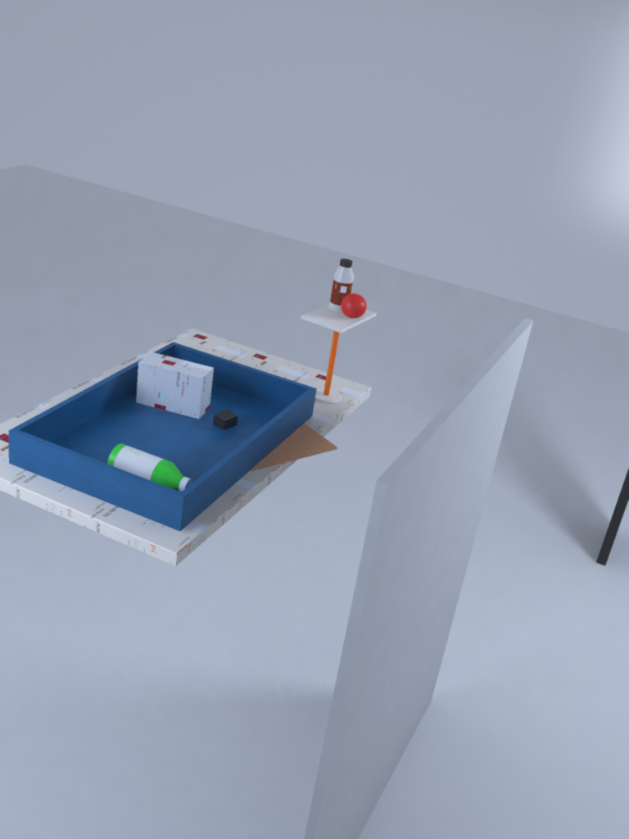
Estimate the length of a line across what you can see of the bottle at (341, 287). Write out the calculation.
Actual size ≈ 12.7 cm
Opposite edges: (338, 311), (346, 259)
Size in pixels = √((346 - 338)² + (311 - 259)²) = 53 px
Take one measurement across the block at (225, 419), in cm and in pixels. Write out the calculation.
Actual size ≈ 5.6 cm
Opposite edges: (214, 424), (237, 415)
Size in pixels = √((237 - 214)² + (424 - 415)²) = 25 px
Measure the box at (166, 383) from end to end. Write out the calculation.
Actual size ≈ 17.2 cm
Opposite edges: (137, 376), (210, 394)
Size in pixels = √((210 - 137)² + (394 - 376)²) = 75 px
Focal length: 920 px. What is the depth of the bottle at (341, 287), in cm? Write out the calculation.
Depth = focal length × actual size / size in pixels = 920 × 12.7 / 53 = 220.5 cm
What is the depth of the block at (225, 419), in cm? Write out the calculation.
Depth = focal length × actual size / size in pixels = 920 × 5.6 / 25 = 206.1 cm
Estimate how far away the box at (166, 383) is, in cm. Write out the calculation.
Depth = focal length × actual size / size in pixels = 920 × 17.2 / 75 = 211.0 cm
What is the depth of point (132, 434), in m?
1.998
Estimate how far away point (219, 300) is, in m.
5.469
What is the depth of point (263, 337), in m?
5.052
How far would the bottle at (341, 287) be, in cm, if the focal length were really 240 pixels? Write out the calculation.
Depth = focal length × actual size / size in pixels = 240 × 12.7 / 53 = 57.5 cm
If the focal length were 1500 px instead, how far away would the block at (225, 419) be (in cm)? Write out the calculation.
Depth = focal length × actual size / size in pixels = 1500 × 5.6 / 25 = 336.0 cm
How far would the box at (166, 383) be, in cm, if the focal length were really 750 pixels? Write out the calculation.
Depth = focal length × actual size / size in pixels = 750 × 17.2 / 75 = 172.0 cm
